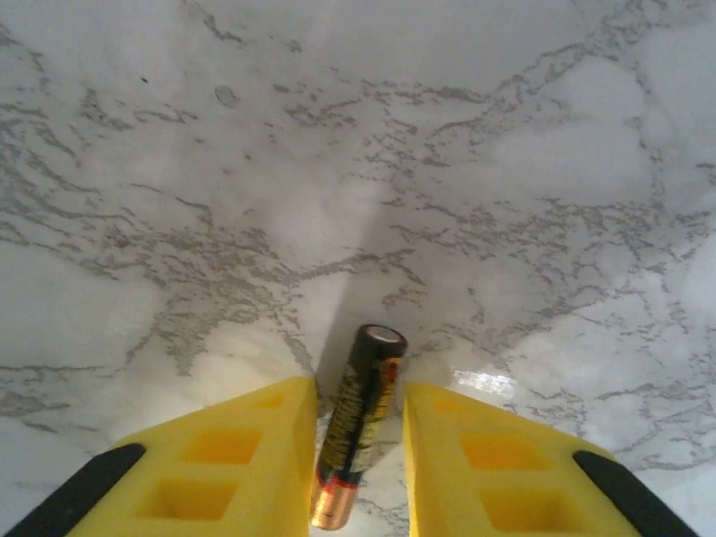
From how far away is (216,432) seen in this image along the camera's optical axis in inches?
2.79

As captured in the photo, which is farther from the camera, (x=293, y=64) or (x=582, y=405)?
(x=582, y=405)

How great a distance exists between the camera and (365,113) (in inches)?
3.06

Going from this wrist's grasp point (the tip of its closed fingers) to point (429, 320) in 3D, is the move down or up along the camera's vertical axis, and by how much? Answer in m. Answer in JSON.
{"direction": "up", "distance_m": 0.019}

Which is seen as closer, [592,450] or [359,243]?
[592,450]

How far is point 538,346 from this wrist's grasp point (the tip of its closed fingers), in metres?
0.041

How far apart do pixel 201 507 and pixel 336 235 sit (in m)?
0.049

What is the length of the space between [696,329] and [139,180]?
0.123 meters

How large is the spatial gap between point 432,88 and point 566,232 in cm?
4.0

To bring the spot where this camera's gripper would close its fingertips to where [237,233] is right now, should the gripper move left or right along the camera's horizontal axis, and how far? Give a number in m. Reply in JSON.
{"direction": "left", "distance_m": 0.023}

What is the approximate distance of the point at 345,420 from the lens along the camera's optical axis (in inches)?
3.25

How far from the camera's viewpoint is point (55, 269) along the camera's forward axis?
0.252 feet

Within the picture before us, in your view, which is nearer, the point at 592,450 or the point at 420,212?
the point at 592,450

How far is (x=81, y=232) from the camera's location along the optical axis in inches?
2.99

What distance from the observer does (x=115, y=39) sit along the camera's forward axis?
6.9 centimetres

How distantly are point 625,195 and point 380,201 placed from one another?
5.1cm

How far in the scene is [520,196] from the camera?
0.283ft

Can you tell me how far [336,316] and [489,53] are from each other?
0.185ft

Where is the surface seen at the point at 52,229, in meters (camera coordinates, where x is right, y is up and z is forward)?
(-0.053, 0.006, 0.075)

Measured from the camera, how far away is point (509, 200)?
86 mm

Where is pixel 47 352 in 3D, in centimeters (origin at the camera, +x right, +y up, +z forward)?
(-5.8, -1.6, 8.1)

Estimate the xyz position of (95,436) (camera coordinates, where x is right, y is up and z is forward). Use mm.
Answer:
(-52, -34, 86)

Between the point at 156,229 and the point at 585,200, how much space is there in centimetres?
8.3

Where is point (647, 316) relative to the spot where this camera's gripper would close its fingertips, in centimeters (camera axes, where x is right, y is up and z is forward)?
(6.5, 1.9, 0.3)

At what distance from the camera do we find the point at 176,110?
7.3cm
